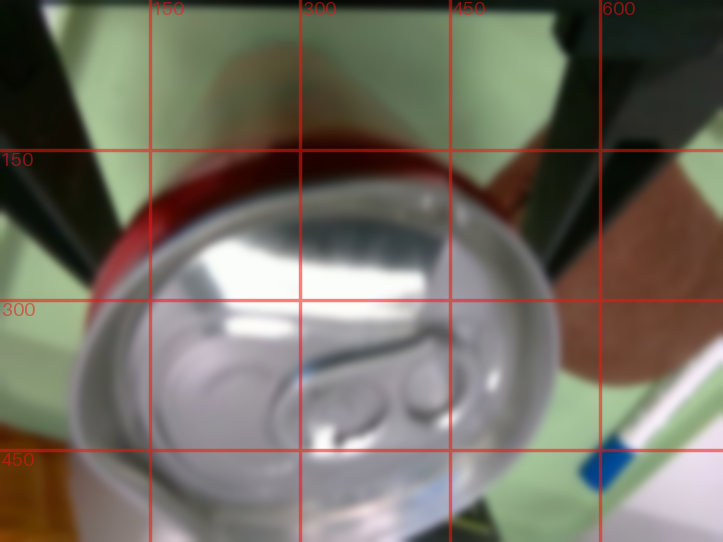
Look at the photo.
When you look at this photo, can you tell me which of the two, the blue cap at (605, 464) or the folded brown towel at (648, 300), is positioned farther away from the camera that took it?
The farther one is the blue cap.

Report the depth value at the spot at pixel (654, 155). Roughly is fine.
Roughly 0.08 metres from the viewpoint.

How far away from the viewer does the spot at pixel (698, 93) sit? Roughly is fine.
I'd estimate 0.06 metres.

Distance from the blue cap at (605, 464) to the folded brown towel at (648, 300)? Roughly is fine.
Roughly 0.16 metres in a straight line.

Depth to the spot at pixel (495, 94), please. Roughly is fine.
The spot at pixel (495, 94) sits about 0.19 metres away.

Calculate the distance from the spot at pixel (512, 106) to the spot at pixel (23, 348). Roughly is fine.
0.23 metres or so.

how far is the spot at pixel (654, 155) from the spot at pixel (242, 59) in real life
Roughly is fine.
0.13 metres or so.

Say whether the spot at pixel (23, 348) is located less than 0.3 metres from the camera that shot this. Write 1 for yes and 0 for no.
1

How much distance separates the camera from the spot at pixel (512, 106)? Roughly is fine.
It's about 0.19 metres away.

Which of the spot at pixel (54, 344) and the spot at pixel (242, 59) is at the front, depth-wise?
It looks like the spot at pixel (242, 59) is nearer.

